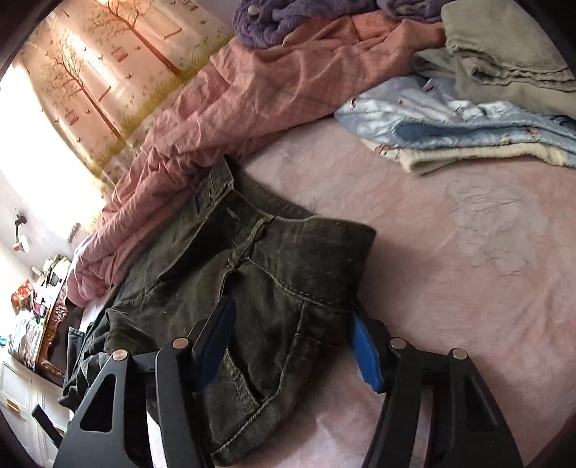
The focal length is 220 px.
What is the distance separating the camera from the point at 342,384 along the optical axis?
8.8cm

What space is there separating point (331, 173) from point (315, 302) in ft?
0.462

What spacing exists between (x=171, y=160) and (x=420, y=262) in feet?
1.554

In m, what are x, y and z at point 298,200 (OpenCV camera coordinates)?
(0.010, -0.040, 0.208)

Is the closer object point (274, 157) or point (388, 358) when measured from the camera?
point (388, 358)

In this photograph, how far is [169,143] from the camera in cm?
37.0

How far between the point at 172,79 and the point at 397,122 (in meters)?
1.309

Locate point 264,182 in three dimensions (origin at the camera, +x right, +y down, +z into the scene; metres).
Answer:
(-0.032, -0.080, 0.283)

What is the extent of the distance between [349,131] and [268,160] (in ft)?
0.449

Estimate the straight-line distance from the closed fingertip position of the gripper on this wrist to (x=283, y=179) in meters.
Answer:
0.168

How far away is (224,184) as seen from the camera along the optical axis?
32.2 cm

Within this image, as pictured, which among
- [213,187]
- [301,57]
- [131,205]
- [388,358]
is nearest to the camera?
[388,358]

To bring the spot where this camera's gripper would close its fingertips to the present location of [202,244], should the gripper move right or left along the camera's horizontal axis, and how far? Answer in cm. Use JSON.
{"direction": "left", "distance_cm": 9.1}

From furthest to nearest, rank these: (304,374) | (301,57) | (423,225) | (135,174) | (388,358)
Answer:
(135,174) > (301,57) > (423,225) > (304,374) > (388,358)

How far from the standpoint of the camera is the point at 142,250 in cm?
46.2

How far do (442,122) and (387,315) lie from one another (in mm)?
143

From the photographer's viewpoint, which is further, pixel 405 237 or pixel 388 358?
pixel 405 237

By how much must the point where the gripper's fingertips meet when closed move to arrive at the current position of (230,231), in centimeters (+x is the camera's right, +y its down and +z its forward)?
(-6.0, -4.8, 9.3)

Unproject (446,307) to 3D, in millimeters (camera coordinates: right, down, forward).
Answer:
(74, 31, 81)

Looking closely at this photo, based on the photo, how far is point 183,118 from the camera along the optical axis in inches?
21.49

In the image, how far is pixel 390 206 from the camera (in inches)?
5.36

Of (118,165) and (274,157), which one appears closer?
(274,157)

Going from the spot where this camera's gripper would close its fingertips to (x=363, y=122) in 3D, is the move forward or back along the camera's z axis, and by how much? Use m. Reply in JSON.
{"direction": "forward", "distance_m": 0.055}

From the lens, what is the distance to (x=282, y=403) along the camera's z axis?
0.088m

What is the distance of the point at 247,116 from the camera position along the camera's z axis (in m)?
0.291

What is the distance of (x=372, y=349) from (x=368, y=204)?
10.6 centimetres

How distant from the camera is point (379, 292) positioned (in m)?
0.108
